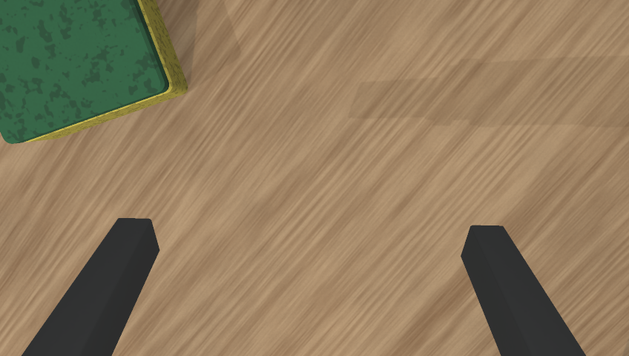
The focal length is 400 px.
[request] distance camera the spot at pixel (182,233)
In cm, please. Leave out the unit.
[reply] 16.8
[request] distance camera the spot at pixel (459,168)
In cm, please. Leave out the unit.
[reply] 16.1
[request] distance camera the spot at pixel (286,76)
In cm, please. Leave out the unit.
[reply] 15.6
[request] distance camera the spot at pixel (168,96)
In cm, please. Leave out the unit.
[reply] 14.9
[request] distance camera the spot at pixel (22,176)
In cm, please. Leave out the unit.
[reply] 16.6
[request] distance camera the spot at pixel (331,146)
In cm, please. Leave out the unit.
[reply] 16.0
